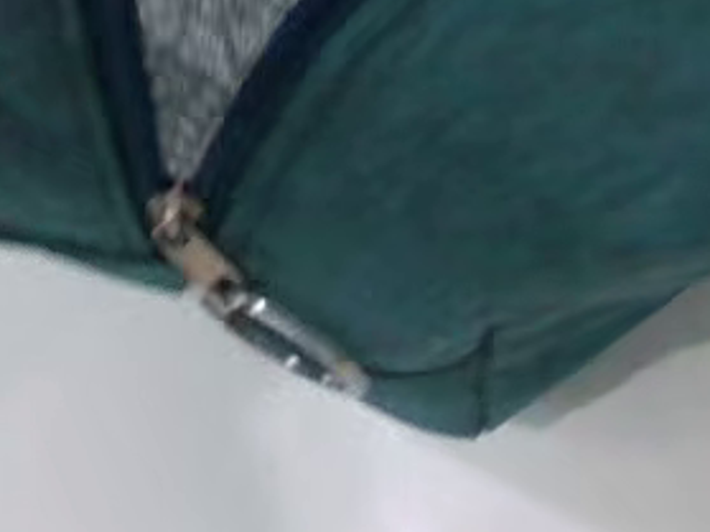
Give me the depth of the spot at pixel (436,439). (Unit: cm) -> About 32.3 cm.
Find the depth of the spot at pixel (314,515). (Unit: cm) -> About 33.9 cm.
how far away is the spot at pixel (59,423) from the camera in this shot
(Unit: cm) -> About 37.8 cm.
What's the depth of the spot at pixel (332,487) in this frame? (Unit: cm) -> About 33.8 cm.
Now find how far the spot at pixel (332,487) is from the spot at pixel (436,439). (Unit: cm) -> About 2.9 cm.
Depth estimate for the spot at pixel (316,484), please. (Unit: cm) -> About 34.0 cm.
